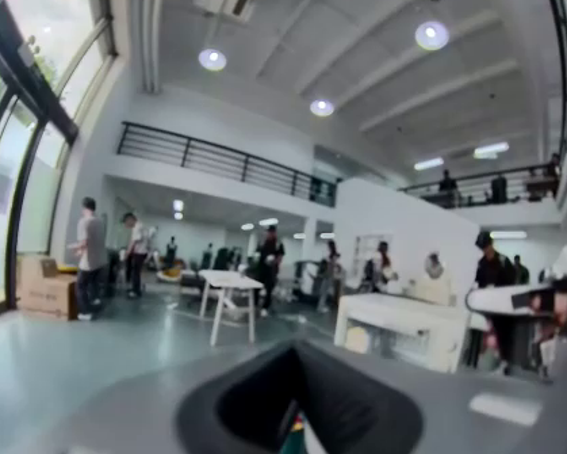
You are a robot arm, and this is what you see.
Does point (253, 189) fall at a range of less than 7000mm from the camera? Yes
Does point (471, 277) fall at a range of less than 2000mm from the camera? No
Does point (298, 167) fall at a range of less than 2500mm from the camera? No
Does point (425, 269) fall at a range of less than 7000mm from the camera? Yes
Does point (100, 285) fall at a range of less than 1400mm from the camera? No
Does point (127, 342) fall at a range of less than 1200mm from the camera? No
